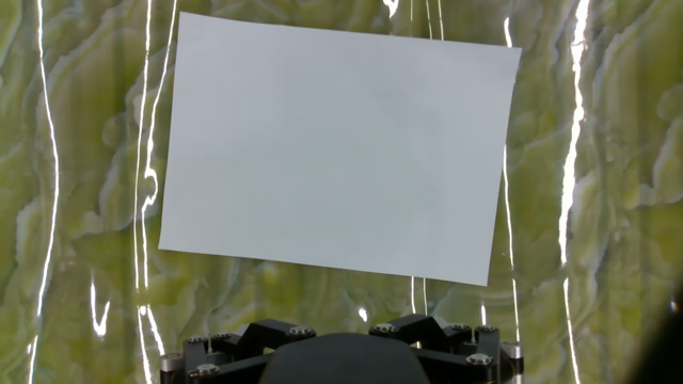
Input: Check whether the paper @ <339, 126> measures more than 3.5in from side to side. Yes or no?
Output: yes
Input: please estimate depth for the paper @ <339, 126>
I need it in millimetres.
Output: 438mm from the camera.
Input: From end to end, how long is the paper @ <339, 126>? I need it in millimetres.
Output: Approximately 302mm.
